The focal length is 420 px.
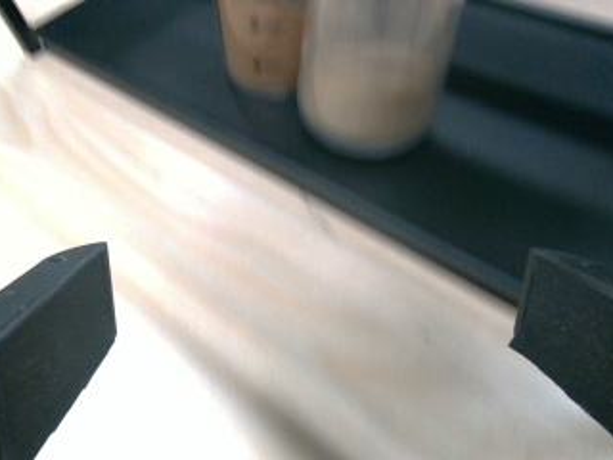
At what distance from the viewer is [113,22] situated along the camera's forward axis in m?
0.356

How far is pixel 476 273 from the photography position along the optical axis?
22.1 centimetres

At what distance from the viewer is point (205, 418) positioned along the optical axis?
20.0 cm

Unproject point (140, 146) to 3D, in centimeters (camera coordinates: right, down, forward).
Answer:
(-12.2, -6.1, 29.8)

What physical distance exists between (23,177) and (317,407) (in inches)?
9.63

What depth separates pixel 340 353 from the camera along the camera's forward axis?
21.9 centimetres

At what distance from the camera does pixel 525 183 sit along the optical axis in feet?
0.812

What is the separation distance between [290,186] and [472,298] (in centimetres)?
13.0

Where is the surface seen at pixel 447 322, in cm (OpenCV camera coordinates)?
(7.5, 5.0, 23.0)

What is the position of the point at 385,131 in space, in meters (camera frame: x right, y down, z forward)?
(0.047, -0.059, 0.254)

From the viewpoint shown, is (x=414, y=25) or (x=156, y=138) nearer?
(x=414, y=25)

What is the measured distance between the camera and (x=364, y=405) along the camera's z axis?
205 millimetres

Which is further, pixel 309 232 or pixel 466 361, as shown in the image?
pixel 309 232

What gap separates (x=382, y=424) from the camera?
201mm

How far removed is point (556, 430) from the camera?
0.201m

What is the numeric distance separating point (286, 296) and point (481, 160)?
0.142 meters

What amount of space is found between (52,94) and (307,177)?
0.747 feet

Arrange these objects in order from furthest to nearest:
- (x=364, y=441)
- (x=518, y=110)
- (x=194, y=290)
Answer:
(x=518, y=110) > (x=194, y=290) > (x=364, y=441)

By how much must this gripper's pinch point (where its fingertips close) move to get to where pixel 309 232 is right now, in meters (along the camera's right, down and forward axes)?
(0.001, -0.005, 0.149)

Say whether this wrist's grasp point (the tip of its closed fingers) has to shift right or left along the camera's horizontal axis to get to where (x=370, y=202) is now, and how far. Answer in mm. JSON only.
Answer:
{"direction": "right", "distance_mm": 36}

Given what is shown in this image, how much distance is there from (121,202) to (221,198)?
0.067 metres

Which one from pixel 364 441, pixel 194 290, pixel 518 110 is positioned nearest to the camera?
pixel 364 441

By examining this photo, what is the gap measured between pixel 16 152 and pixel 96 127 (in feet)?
0.192

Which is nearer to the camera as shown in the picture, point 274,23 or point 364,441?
point 364,441

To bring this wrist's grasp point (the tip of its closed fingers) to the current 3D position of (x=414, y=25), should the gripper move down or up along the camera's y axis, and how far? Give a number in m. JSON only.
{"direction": "up", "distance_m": 0.110}

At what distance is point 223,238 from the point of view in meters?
0.258

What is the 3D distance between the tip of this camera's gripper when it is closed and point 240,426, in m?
0.127
